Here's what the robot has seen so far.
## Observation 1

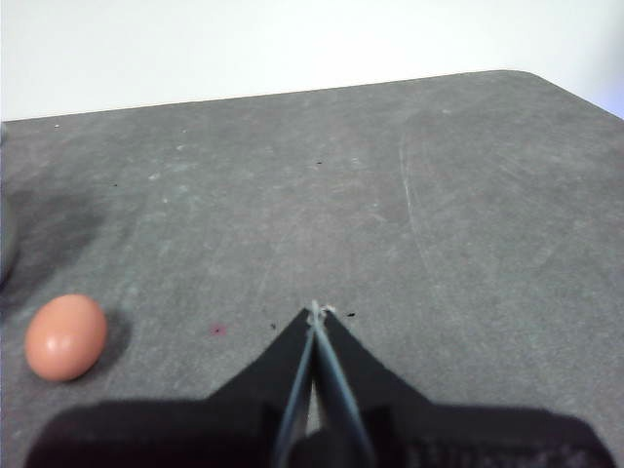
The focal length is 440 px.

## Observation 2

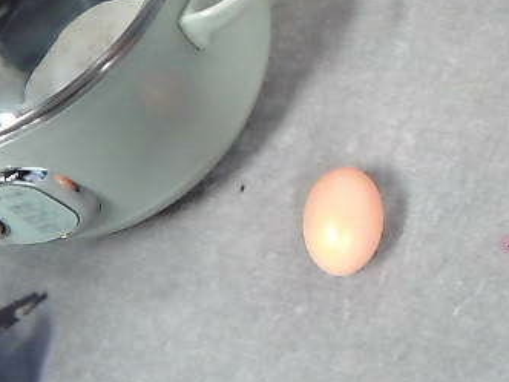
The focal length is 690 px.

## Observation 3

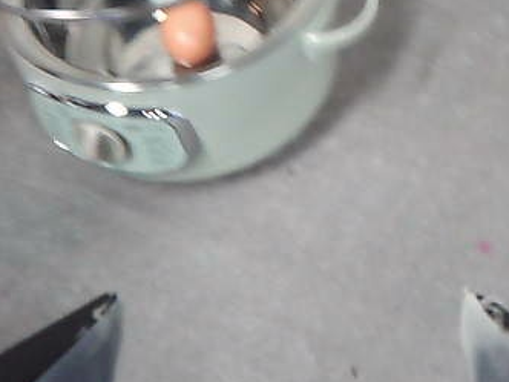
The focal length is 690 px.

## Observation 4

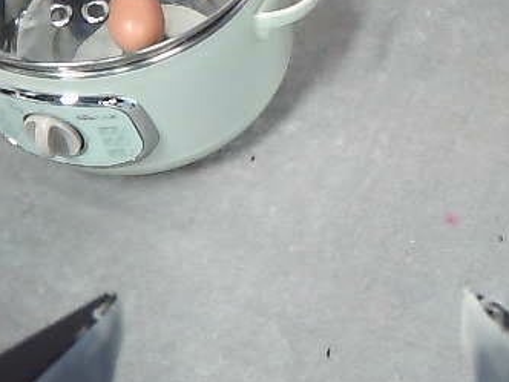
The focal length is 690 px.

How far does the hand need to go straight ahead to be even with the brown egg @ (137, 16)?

40 cm

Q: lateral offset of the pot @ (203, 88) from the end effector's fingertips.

7 cm left

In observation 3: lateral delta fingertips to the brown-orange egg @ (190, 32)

8 cm left

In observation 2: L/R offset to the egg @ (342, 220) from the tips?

2 cm right

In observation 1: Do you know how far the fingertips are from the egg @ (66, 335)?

19 cm

